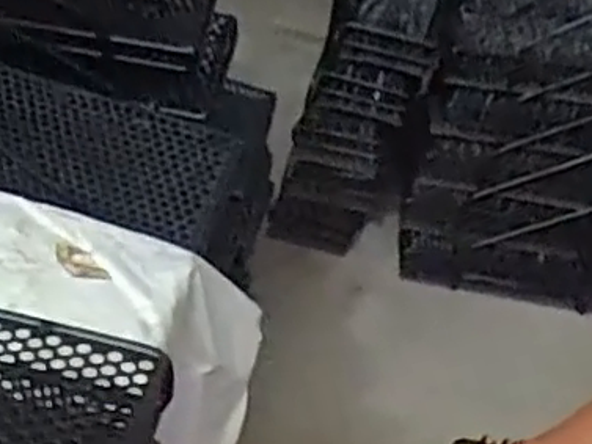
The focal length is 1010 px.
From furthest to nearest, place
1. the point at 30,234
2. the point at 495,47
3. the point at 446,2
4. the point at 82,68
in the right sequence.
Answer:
the point at 446,2 > the point at 495,47 > the point at 82,68 > the point at 30,234

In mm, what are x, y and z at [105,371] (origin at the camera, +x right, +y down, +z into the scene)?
(-102, 80, 535)

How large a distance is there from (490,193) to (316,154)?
0.299 m

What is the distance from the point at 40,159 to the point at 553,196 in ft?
3.511

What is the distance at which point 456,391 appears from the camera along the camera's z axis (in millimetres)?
1734

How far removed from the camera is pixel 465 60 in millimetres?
1716

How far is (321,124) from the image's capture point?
5.787 feet

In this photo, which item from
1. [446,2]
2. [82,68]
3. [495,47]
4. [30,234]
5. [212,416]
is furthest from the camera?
[446,2]

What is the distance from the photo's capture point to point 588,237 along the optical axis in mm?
1786

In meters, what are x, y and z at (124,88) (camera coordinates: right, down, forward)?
(-0.190, -0.149, 1.118)

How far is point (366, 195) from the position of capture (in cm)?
182.1

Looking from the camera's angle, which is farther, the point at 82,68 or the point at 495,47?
the point at 495,47

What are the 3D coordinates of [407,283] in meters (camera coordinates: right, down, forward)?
(0.193, 0.108, 1.819)

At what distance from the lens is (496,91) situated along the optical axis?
5.536 feet

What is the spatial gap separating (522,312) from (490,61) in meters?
0.450

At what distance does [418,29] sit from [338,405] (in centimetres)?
64.9

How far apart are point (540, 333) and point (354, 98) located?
51.6 cm

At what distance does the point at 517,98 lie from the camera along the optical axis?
5.542ft

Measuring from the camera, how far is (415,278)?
1827 mm

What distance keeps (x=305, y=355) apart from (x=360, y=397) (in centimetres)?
11.5

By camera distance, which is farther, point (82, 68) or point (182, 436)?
point (82, 68)

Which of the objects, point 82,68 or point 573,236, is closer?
point 82,68

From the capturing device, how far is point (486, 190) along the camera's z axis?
1.775m
